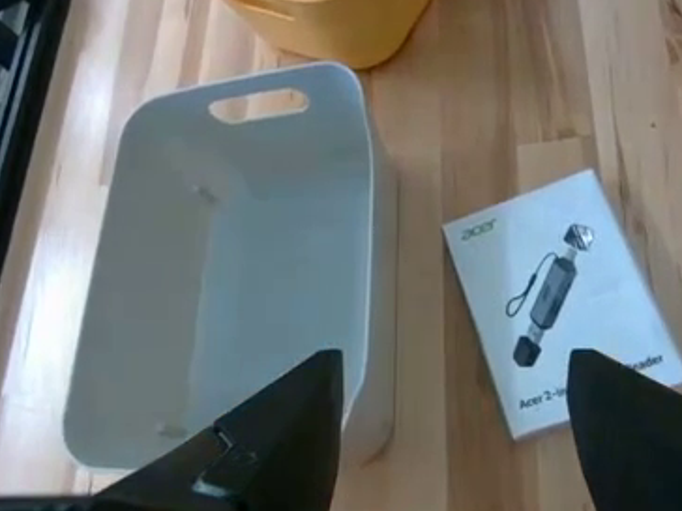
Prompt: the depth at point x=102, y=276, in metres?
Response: 0.320m

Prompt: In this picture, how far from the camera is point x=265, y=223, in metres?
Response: 0.390m

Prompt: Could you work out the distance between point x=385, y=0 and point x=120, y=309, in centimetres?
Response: 22.7cm

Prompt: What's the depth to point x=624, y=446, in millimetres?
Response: 80mm

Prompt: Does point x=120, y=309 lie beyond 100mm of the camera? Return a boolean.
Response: true

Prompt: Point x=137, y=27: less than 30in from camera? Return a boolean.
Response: true

